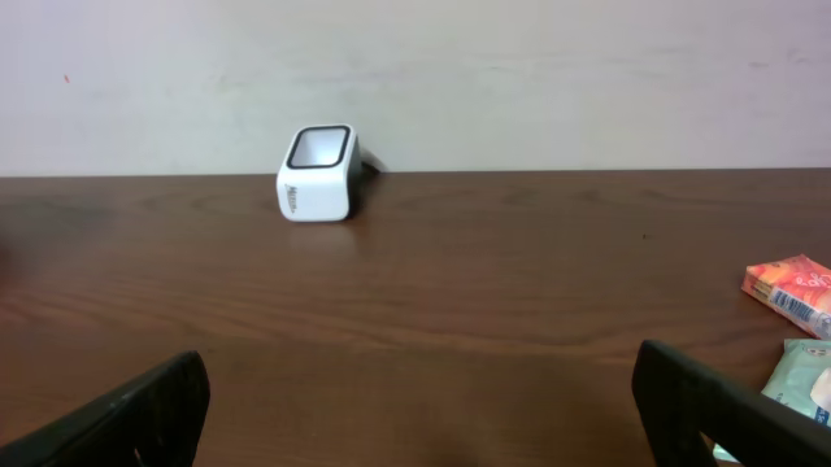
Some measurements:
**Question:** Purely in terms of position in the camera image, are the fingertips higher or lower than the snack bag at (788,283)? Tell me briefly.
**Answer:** The fingertips are lower in the camera image.

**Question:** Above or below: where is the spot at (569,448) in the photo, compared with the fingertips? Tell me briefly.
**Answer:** In the photo, the spot at (569,448) is below the fingertips.

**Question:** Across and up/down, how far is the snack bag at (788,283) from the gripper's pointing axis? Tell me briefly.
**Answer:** The gripper should go 296 mm right and 102 mm down.

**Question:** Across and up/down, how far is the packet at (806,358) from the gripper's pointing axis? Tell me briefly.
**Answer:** Move the gripper 257 mm right and 117 mm down.

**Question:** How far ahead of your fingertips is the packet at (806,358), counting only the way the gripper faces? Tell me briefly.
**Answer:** The packet at (806,358) is 144 mm ahead.

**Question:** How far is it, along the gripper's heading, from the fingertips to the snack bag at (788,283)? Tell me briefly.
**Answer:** Roughly 213 mm ahead of the tips.

